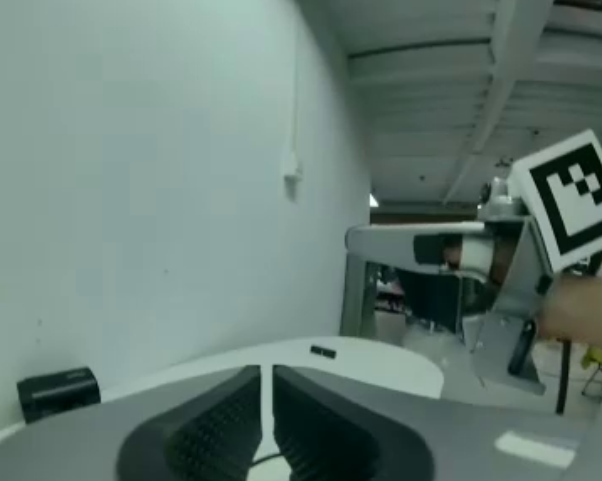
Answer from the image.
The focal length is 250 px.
Input: Tell me if the spot near (58, 392) is beyond 8.8cm from the camera.
Output: yes
Input: Which sits in front relative to the camera, the spot at (226, 340) or the spot at (187, 39)?
Output: the spot at (187, 39)
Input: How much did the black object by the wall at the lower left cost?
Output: The photo can't show what it cost, so I can't tell.
Input: Let me know the depth of the spot at (58, 263).
Output: about 27.9cm
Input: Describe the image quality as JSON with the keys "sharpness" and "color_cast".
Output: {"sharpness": "somewhat soft, with the nearest gripper parts blurred", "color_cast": "slightly green"}
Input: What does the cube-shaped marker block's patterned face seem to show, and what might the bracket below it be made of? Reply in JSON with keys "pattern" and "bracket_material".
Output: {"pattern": "black and white square marker", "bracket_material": "probably metal or hard plastic"}
Input: How long would a straight line from the spot at (207, 315) to the spot near (58, 392) be?
Output: about 39.0cm
